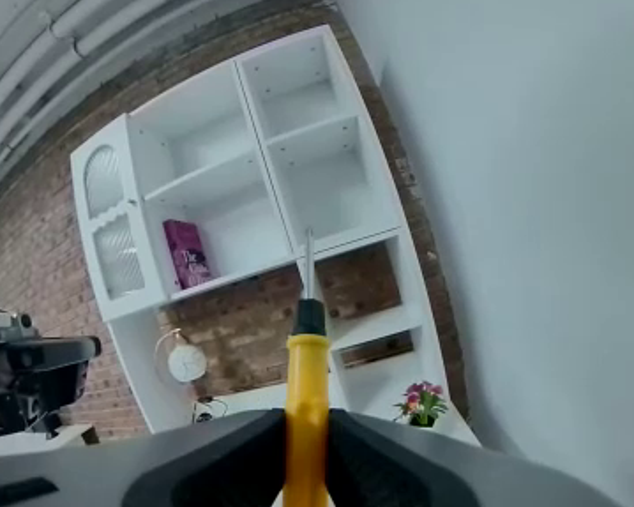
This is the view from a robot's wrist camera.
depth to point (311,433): 9 cm
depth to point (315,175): 111 cm
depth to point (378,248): 115 cm
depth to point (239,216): 115 cm
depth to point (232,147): 113 cm
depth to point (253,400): 109 cm
